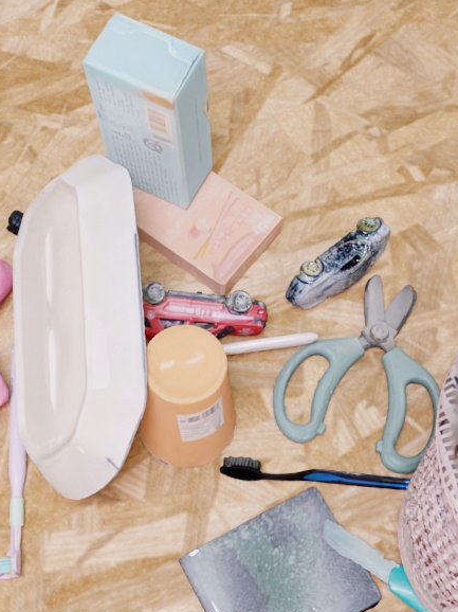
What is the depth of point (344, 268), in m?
0.784
